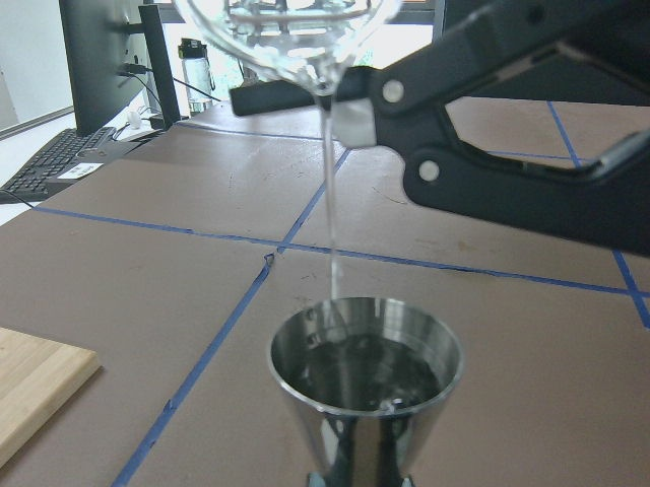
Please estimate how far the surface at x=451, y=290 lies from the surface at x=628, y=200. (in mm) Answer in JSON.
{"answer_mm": 418}

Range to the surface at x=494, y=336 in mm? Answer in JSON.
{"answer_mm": 447}

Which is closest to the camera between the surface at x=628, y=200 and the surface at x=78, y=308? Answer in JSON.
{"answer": "surface at x=628, y=200"}

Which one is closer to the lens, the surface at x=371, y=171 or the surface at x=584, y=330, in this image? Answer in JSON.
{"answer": "surface at x=584, y=330"}

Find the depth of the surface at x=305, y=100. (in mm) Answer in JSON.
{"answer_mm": 122}

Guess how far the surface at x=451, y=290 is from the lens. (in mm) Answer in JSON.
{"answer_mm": 509}

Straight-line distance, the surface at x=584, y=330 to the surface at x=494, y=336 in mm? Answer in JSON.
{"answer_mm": 89}

